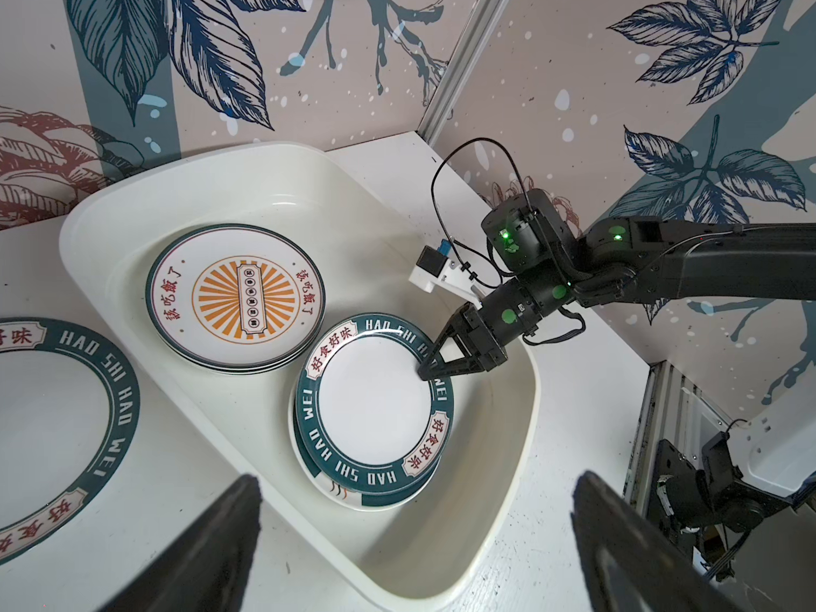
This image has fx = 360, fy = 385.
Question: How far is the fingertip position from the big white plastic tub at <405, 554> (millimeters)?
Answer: 326 mm

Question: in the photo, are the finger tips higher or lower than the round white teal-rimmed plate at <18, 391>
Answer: lower

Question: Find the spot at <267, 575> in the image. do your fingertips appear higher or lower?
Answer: higher

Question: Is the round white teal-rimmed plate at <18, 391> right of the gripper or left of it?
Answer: left

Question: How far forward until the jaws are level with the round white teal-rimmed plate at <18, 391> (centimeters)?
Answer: 17.2 cm

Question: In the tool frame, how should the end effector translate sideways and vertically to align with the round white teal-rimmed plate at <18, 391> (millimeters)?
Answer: left 325 mm, then down 122 mm

